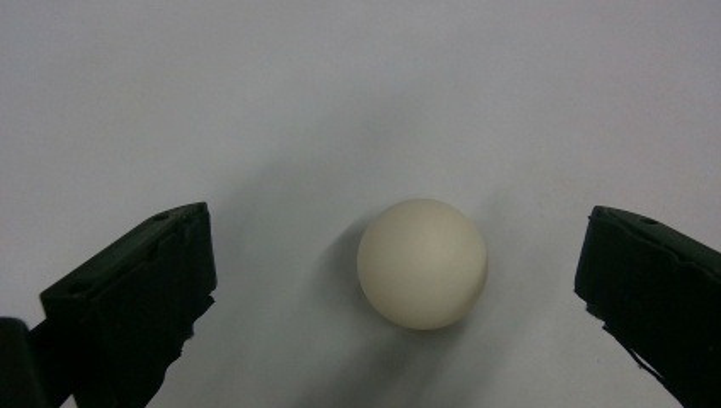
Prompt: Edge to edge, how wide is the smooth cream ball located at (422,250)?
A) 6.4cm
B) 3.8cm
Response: B)

